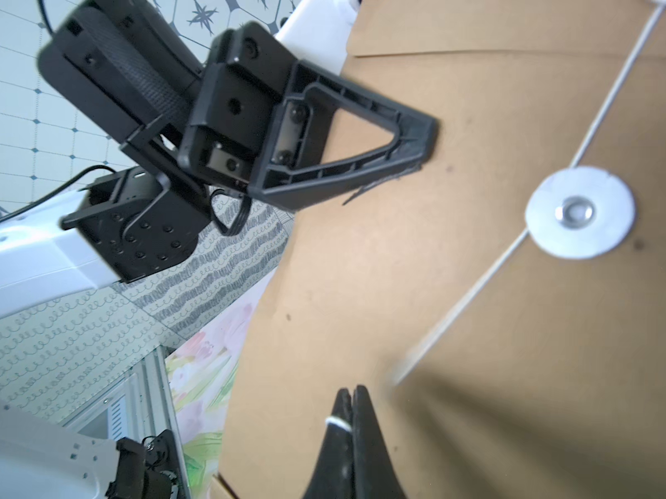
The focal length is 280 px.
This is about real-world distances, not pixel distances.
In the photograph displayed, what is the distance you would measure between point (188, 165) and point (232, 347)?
1.867 ft

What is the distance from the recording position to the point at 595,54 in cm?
7.8

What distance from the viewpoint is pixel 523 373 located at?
3.33 inches

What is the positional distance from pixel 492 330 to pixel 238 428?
0.147 metres

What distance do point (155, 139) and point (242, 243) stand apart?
0.539 meters

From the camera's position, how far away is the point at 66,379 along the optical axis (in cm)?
61.7

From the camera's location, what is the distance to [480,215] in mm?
94

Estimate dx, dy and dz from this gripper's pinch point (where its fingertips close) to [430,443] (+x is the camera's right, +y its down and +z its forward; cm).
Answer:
(3.0, 1.6, 0.5)

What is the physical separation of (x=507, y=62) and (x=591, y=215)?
0.185ft

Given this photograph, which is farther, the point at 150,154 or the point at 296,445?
the point at 150,154

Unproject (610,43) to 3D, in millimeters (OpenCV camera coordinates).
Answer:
(81, -56, 76)

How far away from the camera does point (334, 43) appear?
0.151 m

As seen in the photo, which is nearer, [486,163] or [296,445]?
[486,163]

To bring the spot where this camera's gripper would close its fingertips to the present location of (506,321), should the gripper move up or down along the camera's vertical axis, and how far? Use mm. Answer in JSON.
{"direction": "up", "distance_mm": 28}

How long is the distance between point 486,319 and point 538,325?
0.048ft

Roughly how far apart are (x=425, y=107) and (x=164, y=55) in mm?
151

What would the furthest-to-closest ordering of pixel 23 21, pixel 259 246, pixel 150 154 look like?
pixel 259 246, pixel 23 21, pixel 150 154

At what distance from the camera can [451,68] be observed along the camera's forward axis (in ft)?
0.333

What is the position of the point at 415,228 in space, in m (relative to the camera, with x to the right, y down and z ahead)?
(0.033, -0.008, 0.109)

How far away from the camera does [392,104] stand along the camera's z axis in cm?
11.8

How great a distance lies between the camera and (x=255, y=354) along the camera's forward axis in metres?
0.162

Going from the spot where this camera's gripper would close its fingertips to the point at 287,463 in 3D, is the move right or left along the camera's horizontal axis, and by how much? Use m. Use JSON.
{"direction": "left", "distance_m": 0.028}

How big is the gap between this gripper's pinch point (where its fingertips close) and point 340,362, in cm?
3.0

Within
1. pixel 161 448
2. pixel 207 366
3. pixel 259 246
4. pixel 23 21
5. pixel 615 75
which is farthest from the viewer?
pixel 259 246

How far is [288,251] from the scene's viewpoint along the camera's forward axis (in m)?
0.156

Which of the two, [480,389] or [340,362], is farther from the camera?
[340,362]

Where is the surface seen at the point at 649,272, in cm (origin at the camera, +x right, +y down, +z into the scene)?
(8.0, 0.5, 6.6)
